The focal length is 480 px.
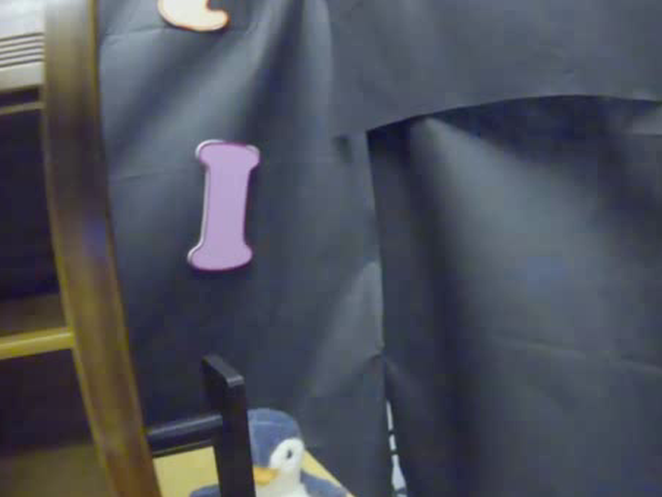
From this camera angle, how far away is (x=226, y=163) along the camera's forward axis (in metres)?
1.024

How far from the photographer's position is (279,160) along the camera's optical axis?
1102mm

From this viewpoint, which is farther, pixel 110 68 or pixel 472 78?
pixel 110 68

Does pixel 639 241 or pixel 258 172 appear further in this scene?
pixel 258 172

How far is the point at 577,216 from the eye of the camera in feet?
1.952

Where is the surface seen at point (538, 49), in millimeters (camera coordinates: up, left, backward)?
(365, -328, -623)

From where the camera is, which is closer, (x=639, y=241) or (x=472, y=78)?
(x=639, y=241)

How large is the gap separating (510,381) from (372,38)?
0.825 metres

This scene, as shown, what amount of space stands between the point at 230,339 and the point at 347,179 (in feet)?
1.721

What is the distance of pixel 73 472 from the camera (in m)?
0.521

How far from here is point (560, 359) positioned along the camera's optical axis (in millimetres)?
588

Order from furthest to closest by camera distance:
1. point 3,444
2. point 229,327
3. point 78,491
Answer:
1. point 229,327
2. point 3,444
3. point 78,491

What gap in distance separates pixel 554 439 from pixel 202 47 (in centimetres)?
112.9

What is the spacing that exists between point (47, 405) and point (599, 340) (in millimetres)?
827

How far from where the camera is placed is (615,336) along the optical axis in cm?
53.1

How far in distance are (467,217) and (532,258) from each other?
0.452 feet

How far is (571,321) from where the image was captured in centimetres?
58.2

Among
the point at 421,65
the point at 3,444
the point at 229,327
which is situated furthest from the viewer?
the point at 229,327

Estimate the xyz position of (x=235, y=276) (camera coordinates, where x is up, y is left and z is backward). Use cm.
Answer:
(-6.9, 21.7, -105.2)

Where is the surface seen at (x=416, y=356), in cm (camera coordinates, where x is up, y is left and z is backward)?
(-25.0, -18.5, -95.7)

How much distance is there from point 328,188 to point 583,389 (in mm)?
779

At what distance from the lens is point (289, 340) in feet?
3.637

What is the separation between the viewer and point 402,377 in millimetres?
1017
